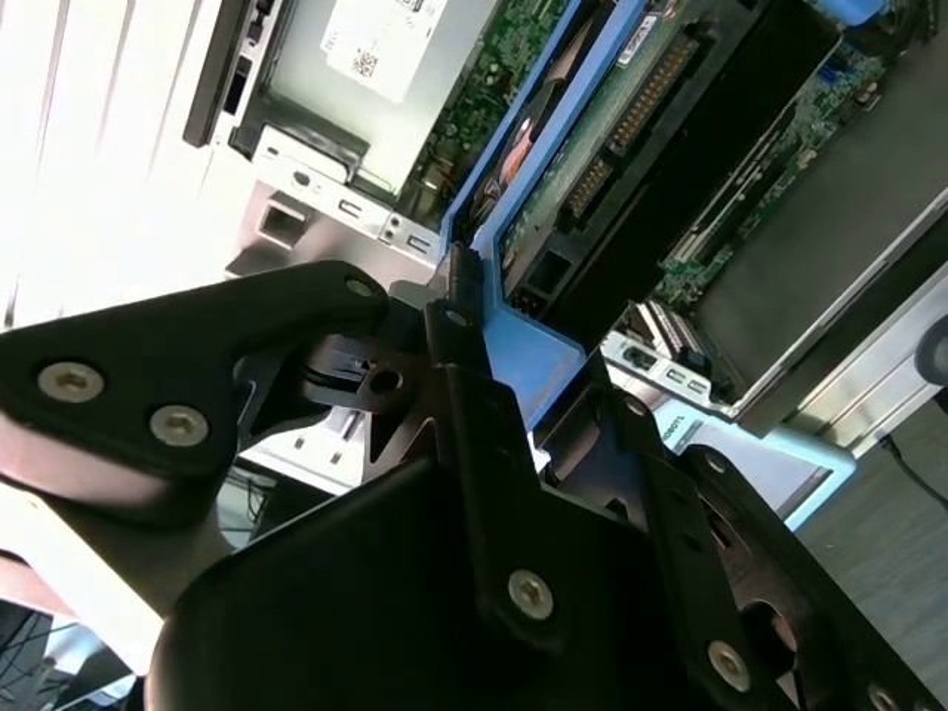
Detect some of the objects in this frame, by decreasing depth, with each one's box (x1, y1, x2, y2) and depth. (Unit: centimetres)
- green circuit board: [653, 44, 886, 310], 39.5 cm
- green circuit board: [401, 0, 569, 225], 38.4 cm
- green circuit board: [501, 1, 698, 276], 11.5 cm

